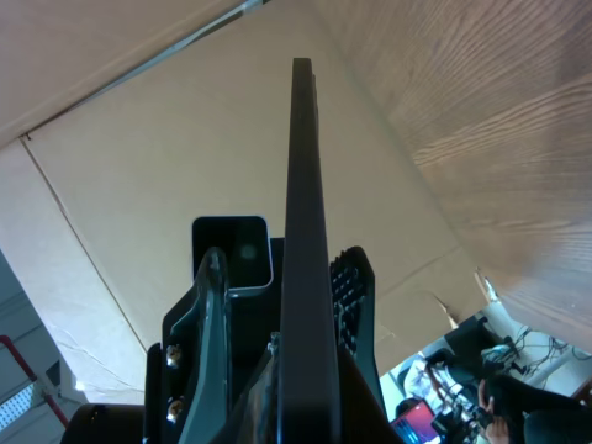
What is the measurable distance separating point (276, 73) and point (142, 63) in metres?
0.269

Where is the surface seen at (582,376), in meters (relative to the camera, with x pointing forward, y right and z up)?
(2.059, 1.555, -0.840)

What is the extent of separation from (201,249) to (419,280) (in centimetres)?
73.5

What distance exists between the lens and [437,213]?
2.837 feet

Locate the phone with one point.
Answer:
(232, 252)

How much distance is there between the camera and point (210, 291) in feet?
0.487

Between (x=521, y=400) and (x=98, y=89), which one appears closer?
(x=98, y=89)

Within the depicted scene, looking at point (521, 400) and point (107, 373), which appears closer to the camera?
point (107, 373)

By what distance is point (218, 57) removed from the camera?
0.833 meters

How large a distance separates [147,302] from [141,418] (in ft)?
2.131

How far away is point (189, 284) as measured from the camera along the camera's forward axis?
83.8 centimetres

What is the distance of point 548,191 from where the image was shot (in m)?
0.486

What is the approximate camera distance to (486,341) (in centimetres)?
383.1

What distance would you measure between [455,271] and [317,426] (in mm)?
891

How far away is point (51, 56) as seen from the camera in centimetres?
64.1

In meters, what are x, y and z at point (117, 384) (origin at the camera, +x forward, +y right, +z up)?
(0.837, -0.362, -0.331)

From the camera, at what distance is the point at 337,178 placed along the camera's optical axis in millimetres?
847

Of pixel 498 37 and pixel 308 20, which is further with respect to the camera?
pixel 308 20
